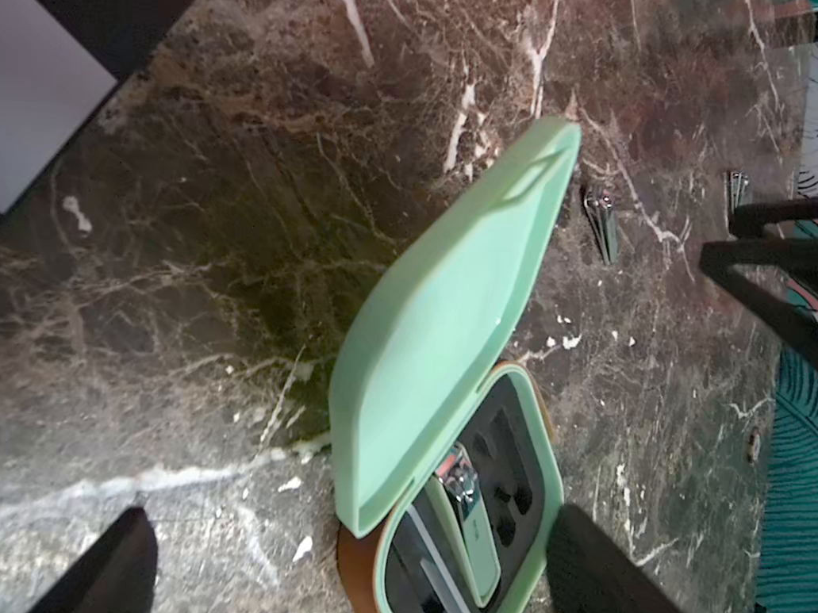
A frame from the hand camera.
**Along the gripper's forward direction, how far do the fingertips have left to the mint-handled clipper? Tell me briefly.**
75 millimeters from the fingertips.

**The mint-handled clipper right of the gripper?**
Yep

